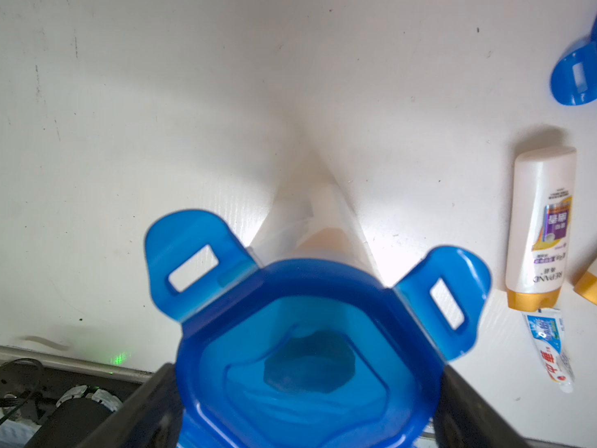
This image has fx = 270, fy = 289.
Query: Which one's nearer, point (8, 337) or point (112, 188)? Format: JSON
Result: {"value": "point (112, 188)"}
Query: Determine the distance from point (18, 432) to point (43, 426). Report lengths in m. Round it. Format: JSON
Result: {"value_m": 0.05}
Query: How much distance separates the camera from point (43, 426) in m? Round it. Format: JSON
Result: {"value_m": 0.27}
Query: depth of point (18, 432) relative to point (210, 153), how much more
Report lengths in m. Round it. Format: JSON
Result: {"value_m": 0.07}
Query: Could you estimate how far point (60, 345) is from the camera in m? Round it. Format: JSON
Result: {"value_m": 0.28}
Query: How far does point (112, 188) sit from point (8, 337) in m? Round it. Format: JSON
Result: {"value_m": 0.20}
